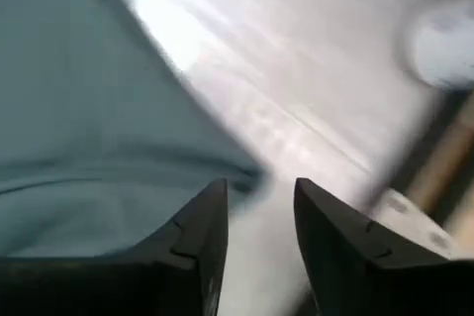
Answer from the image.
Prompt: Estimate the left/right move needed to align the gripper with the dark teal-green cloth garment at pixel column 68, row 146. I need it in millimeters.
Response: left 131 mm

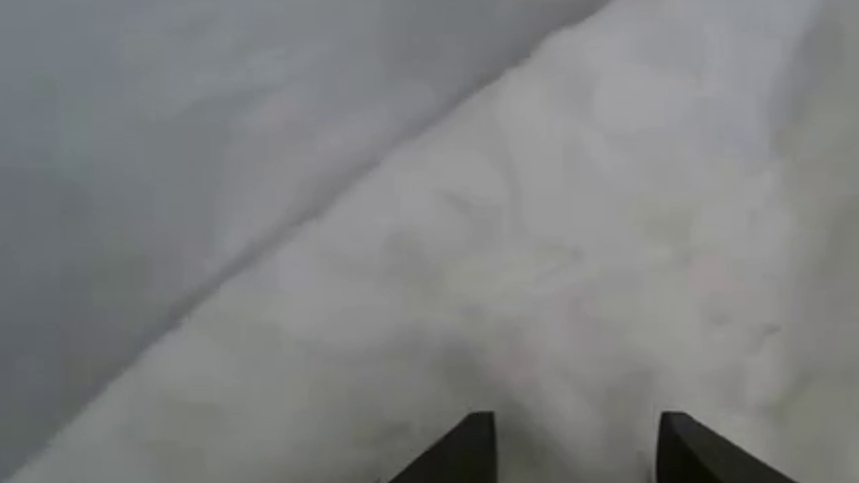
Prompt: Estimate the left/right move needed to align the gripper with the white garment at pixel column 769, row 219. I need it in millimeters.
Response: right 45 mm

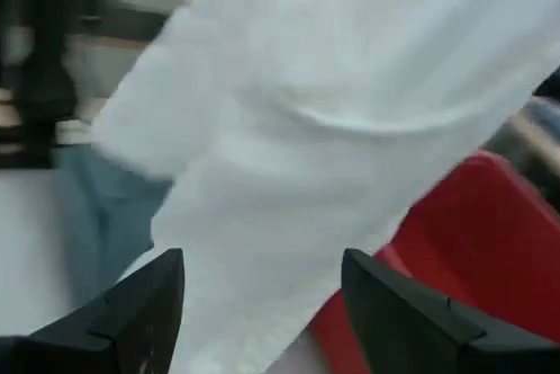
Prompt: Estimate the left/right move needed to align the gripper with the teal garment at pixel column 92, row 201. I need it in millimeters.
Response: left 191 mm

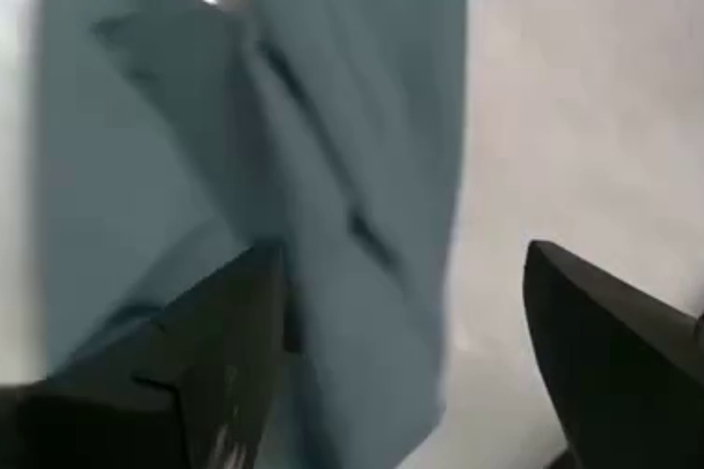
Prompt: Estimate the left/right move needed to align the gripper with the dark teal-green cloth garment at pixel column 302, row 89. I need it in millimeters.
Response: left 26 mm

